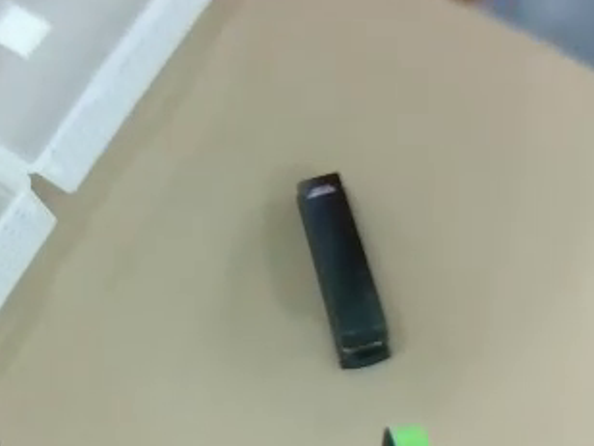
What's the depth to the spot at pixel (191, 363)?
Somewhere near 44.6cm.

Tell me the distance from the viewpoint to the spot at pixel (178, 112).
Around 50.2cm.

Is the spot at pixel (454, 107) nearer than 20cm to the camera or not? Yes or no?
No

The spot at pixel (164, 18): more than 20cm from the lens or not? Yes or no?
Yes

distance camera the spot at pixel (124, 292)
Estimated at 46.5cm.

